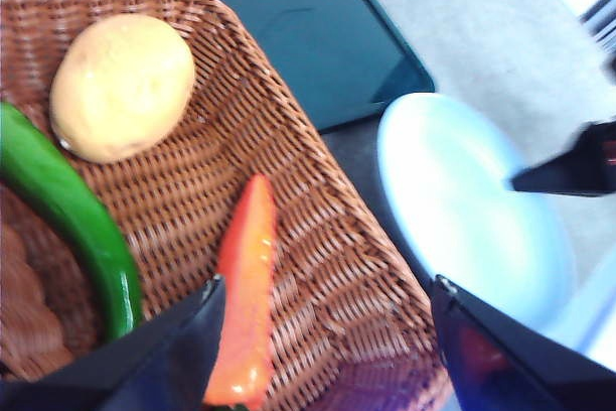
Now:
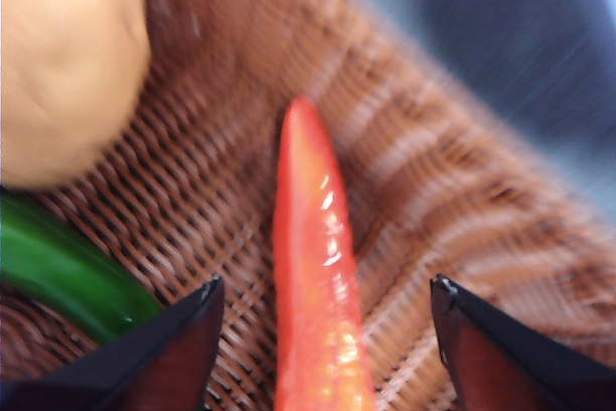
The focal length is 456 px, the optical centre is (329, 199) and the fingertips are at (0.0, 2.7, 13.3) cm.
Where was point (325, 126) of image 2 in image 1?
[274, 193]
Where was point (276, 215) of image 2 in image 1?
[227, 237]
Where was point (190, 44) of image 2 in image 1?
[198, 125]
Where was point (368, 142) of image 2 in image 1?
[300, 207]
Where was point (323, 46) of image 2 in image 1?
[292, 143]
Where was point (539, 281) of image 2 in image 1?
[375, 320]
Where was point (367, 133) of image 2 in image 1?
[301, 201]
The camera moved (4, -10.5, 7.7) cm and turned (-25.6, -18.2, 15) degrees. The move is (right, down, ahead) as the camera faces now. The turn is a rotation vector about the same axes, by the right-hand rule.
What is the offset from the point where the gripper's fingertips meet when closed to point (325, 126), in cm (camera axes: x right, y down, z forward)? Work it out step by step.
Same point in image 1: (274, 193)
Lens distortion: small
Corrected for the turn = (274, 193) rotated by (25.6, 18.2, -15) degrees = (394, -31)
Parallax in y = -31 - 126 = -157 px
Pixels from centre = -31 - 199 = -230 px
Depth = (focal length × move down - pixels from centre × move ahead) / parallax = (456 × (-10.5) - (-230) × 7.7) / (-157) = (-4788 - (-1771)) / (-157) = -3017 / (-157) = 19.2 cm
Right of the camera = (x - centre x) × depth / focal length = (325 - 329) × 19.2 / 456 = -0.2 cm
Down from the camera = (y - centre y) × depth / focal length = (126 - 199) × 19.2 / 456 = -3.1 cm
From the fingertips = (right, down, depth) - fingertips = (-0.2, -3.1, 19.2) - (0.0, 2.7, 13.3) = (-0.2, -5.8, 5.9) cm
Would closing now pinch that exact spot? no
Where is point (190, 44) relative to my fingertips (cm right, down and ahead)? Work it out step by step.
Same point in image 1: (198, 125)
Lens distortion: small
Corrected for the turn = (198, 125) rotated by (25.6, 18.2, -15) degrees = (292, -82)
Parallax in y = -82 - 44 = -126 px
Pixels from centre = -82 - 199 = -281 px
Depth = (focal length × move down - pixels from centre × move ahead) / parallax = (456 × (-10.5) - (-281) × 7.7) / (-126) = (-4788 - (-2163.7)) / (-126) = -2624.3 / (-126) = 20.8 cm
Right of the camera = (x - centre x) × depth / focal length = (190 - 329) × 20.8 / 456 = -6.3 cm
Down from the camera = (y - centre y) × depth / focal length = (44 - 199) × 20.8 / 456 = -7.1 cm
From the fingertips = (right, down, depth) - fingertips = (-6.3, -7.1, 20.8) - (0.0, 2.7, 13.3) = (-6.3, -9.8, 7.5) cm
Would closing now pinch that exact spot? no
